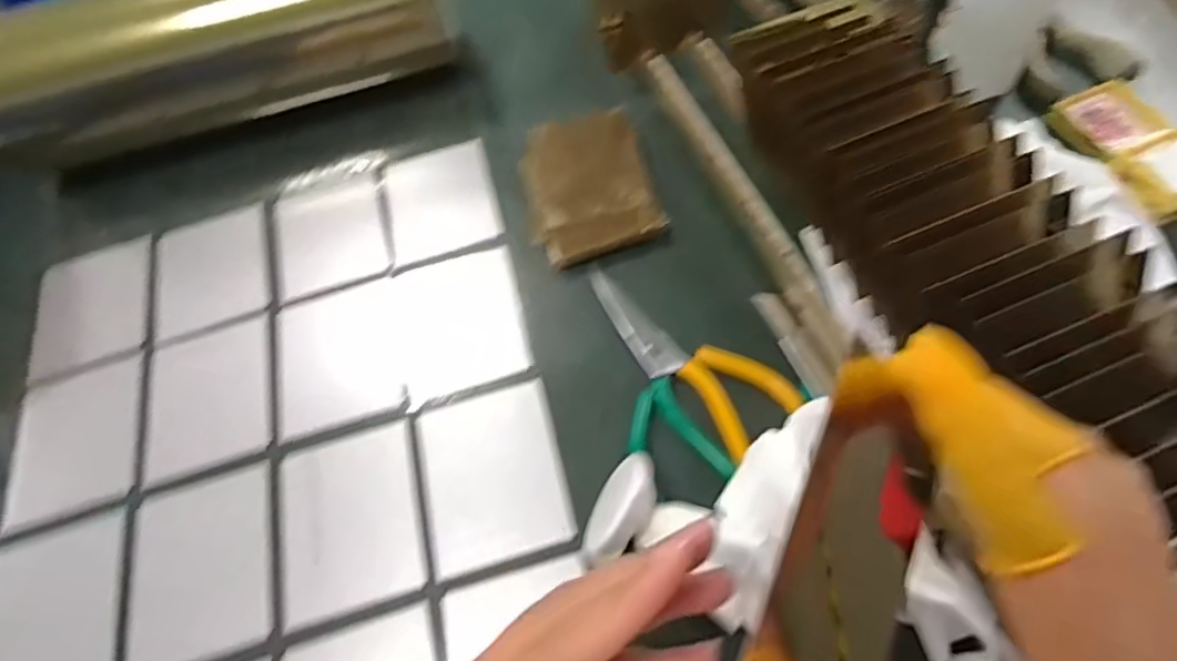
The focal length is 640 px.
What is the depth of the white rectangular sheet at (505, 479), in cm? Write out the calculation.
Edge pixels: (469, 398), (510, 561)
Actual size: about 10.2 cm
Size in pixels = sqrt((510 - 469)^2 + (561 - 398)^2) = 168 px
Depth = focal length * actual size / size in pixels = 640 * 10.2 / 168 = 38.9 cm
